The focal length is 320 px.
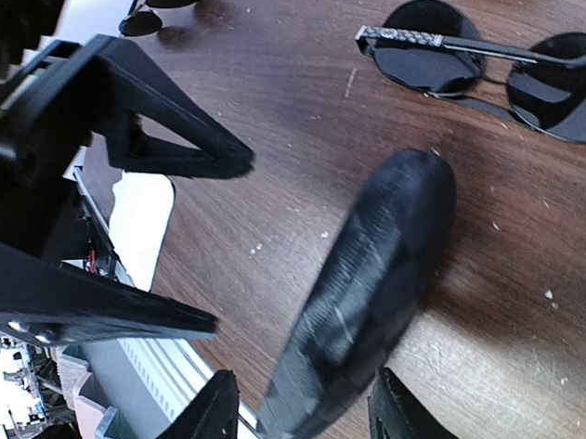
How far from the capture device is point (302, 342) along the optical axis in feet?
0.36

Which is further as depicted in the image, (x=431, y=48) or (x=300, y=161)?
(x=300, y=161)

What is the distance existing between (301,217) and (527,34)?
16.2cm

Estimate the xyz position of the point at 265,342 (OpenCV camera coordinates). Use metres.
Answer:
(-0.019, 0.084, 0.204)

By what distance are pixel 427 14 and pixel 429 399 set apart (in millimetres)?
200

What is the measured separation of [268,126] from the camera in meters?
0.20

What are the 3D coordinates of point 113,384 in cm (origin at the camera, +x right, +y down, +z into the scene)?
(-28.6, 26.3, 39.9)

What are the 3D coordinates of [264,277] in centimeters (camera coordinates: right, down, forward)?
(-1.9, 3.8, 20.4)

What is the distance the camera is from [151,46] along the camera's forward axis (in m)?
0.33

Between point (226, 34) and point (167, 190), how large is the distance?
0.15 meters

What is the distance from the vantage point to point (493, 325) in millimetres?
119

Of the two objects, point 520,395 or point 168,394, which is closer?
point 520,395

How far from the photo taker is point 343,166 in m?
0.17

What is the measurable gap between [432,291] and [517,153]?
76 millimetres

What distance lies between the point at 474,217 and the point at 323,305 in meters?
0.08

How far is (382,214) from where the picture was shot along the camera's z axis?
99 millimetres

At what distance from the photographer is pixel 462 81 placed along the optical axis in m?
0.12

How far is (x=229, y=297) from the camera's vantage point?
0.23 metres

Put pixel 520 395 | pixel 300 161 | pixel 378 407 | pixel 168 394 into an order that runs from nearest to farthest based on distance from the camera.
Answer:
1. pixel 378 407
2. pixel 520 395
3. pixel 300 161
4. pixel 168 394

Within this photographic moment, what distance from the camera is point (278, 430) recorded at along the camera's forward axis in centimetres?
12.1

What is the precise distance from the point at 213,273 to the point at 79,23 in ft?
1.71

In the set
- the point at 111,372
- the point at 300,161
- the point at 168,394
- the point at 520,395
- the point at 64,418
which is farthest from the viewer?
the point at 64,418
